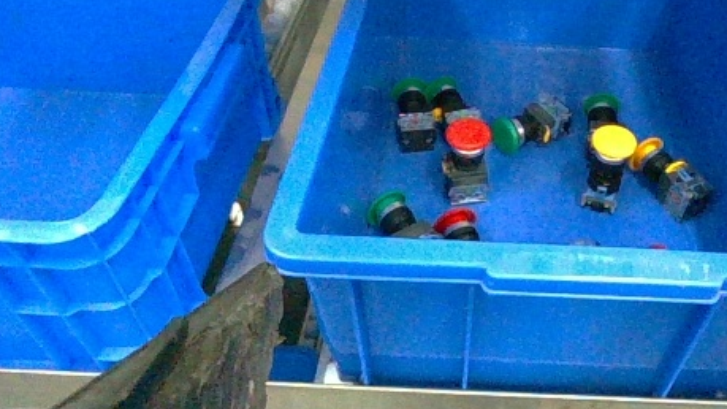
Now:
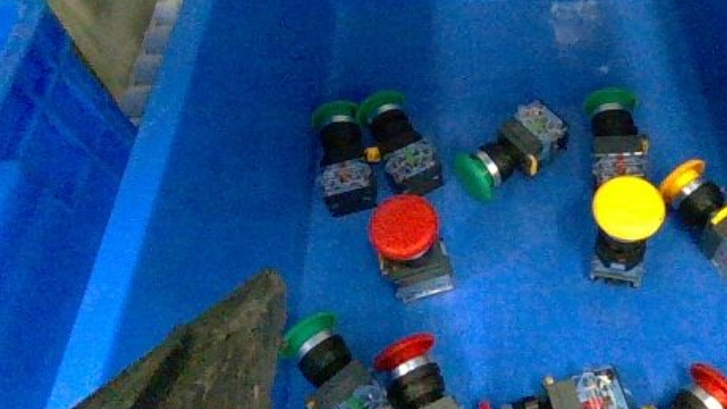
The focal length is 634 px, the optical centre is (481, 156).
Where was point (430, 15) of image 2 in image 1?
[474, 47]
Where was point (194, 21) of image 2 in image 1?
out of view
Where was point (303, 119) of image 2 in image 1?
[388, 87]
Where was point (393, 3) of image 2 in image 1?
[449, 35]
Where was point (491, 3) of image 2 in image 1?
[519, 46]
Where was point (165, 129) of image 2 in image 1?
[350, 33]
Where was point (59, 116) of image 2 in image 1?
[249, 39]
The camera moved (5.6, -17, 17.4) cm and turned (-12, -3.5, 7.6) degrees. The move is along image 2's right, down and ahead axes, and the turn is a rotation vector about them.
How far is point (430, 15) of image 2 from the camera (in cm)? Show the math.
Same point in image 1: (474, 47)
Lens distortion: small
Corrected for the turn = (474, 47) rotated by (12, 3.5, -7.6) degrees = (489, -97)
Parallax in y = -97 − 15 = -112 px
Pixels from centre = -97 − 156 = -253 px
Depth = (focal length × move down − pixels from centre × move ahead) / parallax = (634 × (-17) − (-253) × 17.4) / (-112) = (-10778 − (-4402.2)) / (-112) = -6375.8 / (-112) = 56.9 cm
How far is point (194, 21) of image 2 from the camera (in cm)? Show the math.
Same point in image 1: out of view, so can't triangulate
Depth by eye ≈ 33.3 cm
